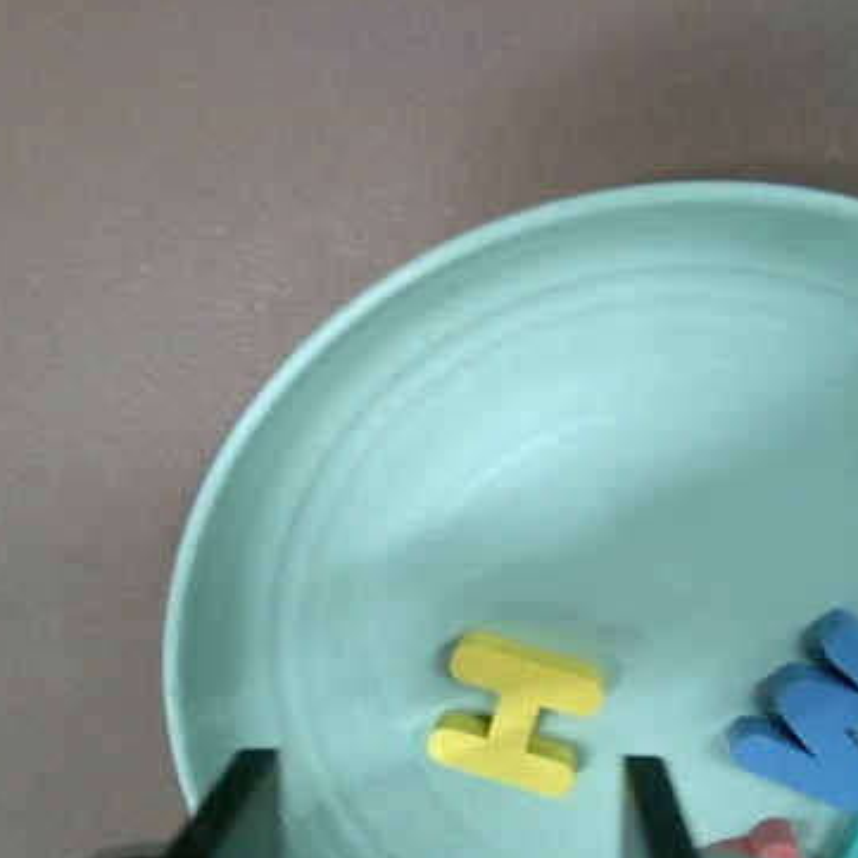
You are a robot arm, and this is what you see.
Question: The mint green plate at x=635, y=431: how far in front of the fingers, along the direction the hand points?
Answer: Around 2.5 cm

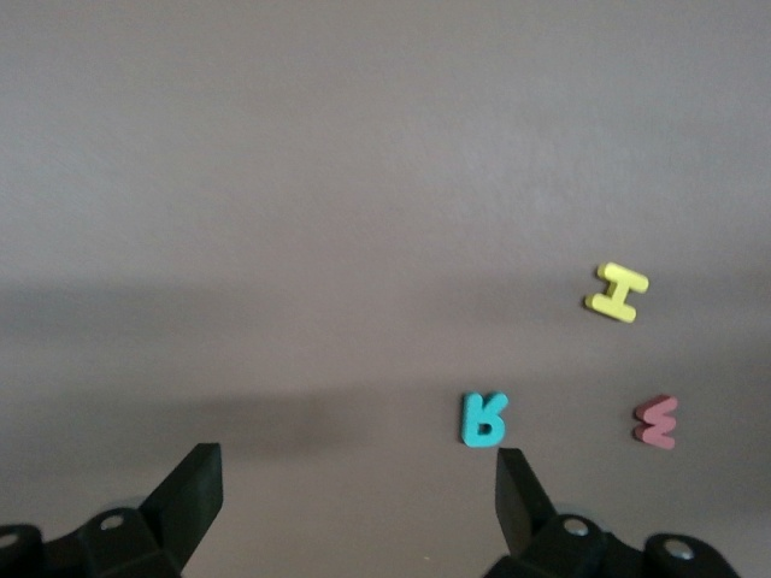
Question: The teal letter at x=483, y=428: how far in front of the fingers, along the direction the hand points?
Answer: Around 12.3 cm

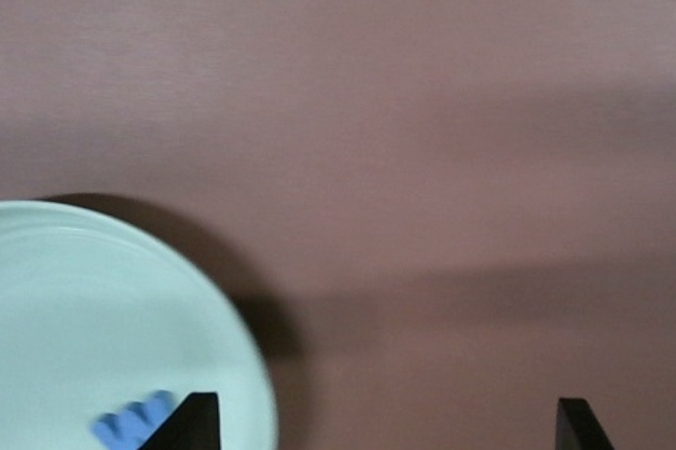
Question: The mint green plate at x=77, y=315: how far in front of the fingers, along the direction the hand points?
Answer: Around 10.8 cm

